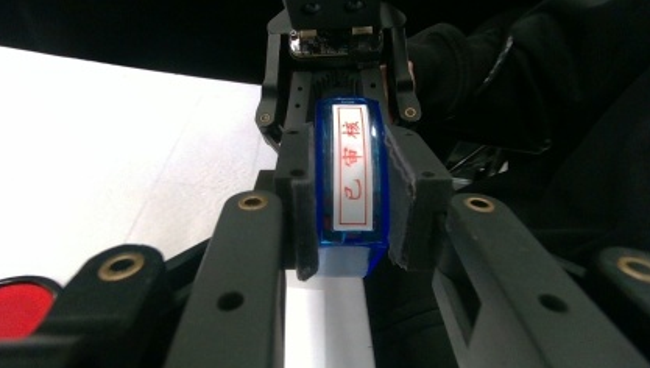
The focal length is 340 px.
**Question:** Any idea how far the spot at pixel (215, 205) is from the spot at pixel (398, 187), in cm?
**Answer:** 26.4 cm

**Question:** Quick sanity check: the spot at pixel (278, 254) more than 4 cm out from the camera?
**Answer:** Yes

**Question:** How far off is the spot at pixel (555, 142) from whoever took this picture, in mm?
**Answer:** 361 mm

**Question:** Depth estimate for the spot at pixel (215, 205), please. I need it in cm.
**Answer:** 32.5 cm

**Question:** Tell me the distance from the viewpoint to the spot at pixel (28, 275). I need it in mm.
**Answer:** 229 mm

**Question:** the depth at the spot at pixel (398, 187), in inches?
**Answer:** 3.7 in

